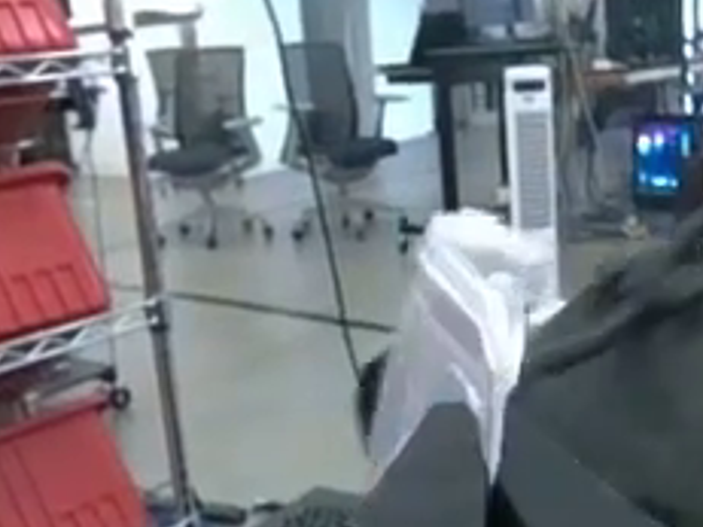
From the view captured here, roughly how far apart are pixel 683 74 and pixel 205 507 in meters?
3.251

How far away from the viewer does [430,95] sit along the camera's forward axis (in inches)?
180.73

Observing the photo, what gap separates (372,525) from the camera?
0.075 m

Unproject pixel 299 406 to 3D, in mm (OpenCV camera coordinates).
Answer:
(-152, 432, 2974)

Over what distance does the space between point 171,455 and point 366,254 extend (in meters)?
3.298

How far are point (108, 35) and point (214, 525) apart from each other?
129.3 centimetres

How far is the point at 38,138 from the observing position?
56.87 inches

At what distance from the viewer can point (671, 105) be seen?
4.616 m

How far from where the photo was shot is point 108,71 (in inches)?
49.94

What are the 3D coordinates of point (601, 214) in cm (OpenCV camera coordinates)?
(117.1, -22.6, 458.1)

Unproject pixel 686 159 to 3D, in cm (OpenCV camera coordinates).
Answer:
(148.6, -45.7, 432.1)

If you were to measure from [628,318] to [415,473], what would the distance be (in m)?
0.164

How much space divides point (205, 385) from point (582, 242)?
6.321 feet

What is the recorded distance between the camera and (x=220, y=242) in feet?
17.083

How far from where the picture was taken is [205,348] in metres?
3.631

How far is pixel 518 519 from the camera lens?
0.260 feet

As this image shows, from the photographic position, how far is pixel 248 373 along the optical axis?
3.312m

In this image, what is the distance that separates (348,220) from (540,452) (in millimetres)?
5038
